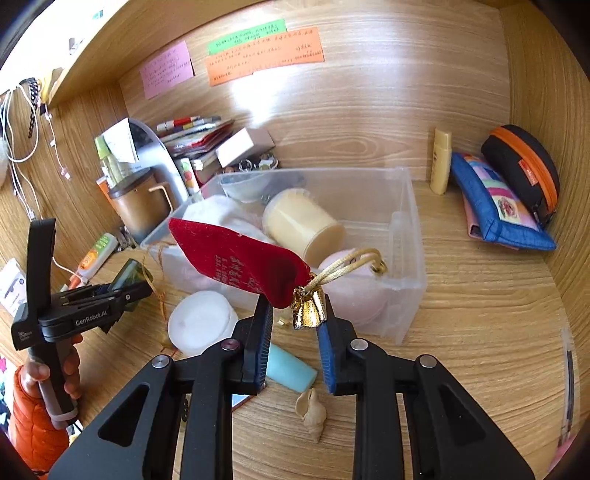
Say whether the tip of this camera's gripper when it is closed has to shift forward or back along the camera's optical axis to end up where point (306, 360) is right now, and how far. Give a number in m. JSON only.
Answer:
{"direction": "forward", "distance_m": 0.036}

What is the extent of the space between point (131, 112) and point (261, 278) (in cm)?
58.6

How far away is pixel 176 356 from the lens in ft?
0.596

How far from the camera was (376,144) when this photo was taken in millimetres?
331

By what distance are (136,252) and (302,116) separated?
372 millimetres

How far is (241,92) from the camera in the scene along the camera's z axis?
0.329m

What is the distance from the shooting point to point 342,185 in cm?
25.6

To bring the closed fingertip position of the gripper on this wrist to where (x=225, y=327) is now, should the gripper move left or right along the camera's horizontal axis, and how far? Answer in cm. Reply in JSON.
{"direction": "left", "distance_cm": 5.3}

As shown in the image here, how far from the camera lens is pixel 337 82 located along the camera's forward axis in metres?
0.282

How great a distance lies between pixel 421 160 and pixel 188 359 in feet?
1.322

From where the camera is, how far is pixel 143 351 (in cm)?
18.8

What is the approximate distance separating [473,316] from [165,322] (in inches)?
12.38

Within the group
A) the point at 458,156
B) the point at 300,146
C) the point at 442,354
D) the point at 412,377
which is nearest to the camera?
the point at 412,377

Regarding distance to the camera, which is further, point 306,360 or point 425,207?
point 425,207

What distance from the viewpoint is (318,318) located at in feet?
0.312

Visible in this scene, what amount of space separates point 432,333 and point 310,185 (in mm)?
210

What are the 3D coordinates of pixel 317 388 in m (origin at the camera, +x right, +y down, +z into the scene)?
(0.020, 0.106, 0.145)

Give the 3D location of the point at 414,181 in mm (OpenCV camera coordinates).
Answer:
(214, -112, 346)

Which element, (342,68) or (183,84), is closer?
(342,68)

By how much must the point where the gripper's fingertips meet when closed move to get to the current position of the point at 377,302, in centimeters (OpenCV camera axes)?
(5.2, -0.1, 0.2)

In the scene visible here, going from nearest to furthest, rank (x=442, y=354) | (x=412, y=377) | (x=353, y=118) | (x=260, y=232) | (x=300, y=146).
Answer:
(x=412, y=377) → (x=442, y=354) → (x=260, y=232) → (x=353, y=118) → (x=300, y=146)

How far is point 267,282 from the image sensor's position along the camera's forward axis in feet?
0.308

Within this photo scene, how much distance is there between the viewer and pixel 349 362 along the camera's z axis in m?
0.071

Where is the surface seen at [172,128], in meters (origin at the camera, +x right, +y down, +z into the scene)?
(-0.228, -0.223, 0.353)

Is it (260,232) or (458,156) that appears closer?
(260,232)

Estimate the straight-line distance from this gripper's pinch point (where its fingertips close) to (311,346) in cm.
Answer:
6.6

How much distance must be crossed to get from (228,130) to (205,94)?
3.76 inches
